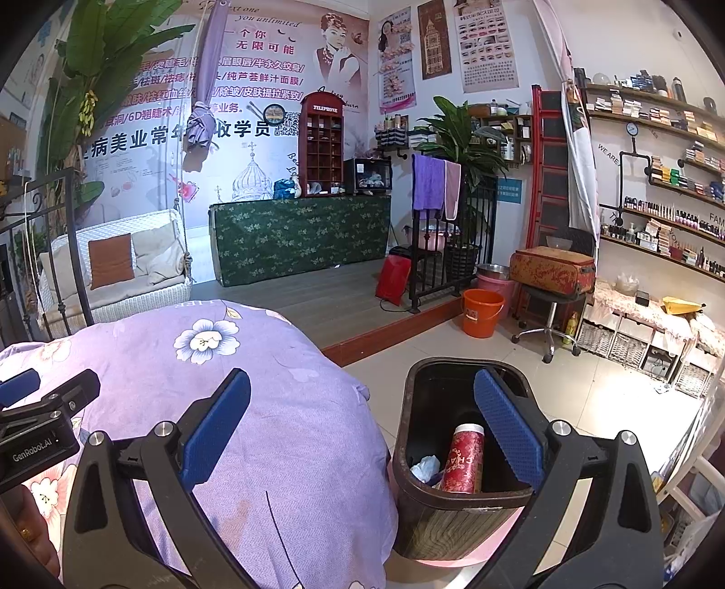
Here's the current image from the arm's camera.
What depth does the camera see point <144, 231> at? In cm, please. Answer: 147
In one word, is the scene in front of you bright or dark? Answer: Bright
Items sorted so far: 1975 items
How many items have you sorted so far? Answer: 1975 items
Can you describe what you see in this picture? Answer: A beauty salon-like room with a purple floral-covered bed, a dark bin holding a red cylindrical container, a white wicker swing seat, plants, posters and shelves full of bottles and boxes.
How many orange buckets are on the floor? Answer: There is one orange bucket on the floor.
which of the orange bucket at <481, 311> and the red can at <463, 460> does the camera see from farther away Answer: orange bucket
